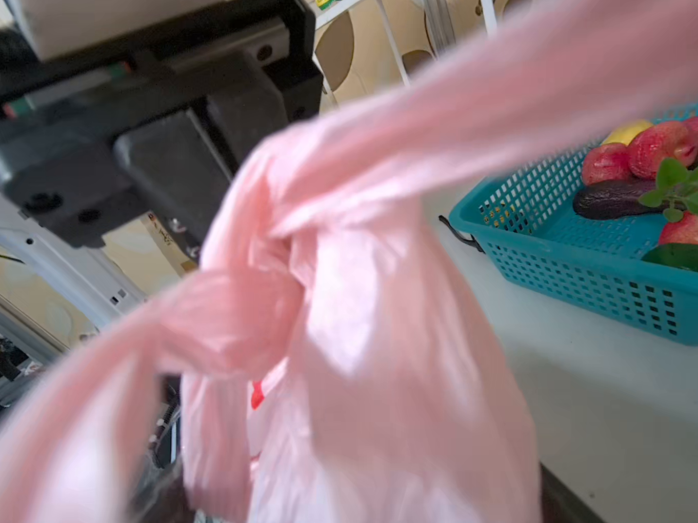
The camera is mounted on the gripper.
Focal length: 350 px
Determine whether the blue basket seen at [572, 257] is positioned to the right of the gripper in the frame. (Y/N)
Y.
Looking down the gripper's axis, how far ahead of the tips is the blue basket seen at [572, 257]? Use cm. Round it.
19 cm.
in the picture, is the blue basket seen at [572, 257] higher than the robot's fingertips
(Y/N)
Y.
